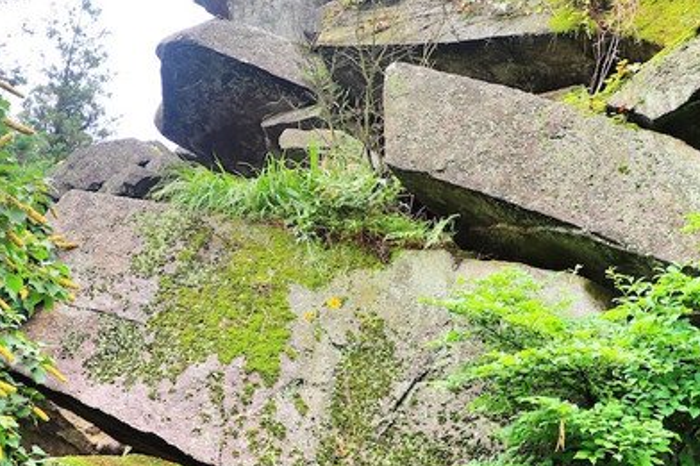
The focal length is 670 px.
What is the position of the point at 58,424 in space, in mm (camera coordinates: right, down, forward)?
(-4231, 2751, 9258)

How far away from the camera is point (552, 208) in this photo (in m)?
4.34

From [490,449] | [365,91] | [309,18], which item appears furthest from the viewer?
[309,18]

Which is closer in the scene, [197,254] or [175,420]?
[175,420]

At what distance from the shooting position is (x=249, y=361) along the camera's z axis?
437 centimetres

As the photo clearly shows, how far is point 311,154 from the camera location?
5.30 metres

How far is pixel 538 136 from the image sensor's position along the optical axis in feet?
15.2

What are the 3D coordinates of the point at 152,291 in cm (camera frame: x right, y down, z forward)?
(-145, 42, 471)

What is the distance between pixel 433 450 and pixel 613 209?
1828mm

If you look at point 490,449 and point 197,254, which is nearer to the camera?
point 490,449

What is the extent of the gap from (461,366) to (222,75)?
5.21 m

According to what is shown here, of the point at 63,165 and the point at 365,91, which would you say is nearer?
the point at 365,91

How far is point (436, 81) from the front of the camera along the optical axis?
4914 millimetres

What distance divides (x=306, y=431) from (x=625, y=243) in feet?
7.26

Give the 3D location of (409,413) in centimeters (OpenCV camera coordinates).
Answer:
(34, 109, 413)

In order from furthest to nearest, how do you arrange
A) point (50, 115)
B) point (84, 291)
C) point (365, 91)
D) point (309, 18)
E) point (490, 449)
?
point (50, 115) → point (309, 18) → point (365, 91) → point (84, 291) → point (490, 449)

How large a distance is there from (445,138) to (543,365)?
6.08 feet

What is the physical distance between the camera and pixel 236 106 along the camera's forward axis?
27.0 ft

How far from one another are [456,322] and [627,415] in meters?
1.38

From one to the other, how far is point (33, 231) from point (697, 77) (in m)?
4.26

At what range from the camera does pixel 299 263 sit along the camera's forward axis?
483 centimetres

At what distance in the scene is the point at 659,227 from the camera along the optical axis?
13.8 feet

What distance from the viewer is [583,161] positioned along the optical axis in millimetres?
4505
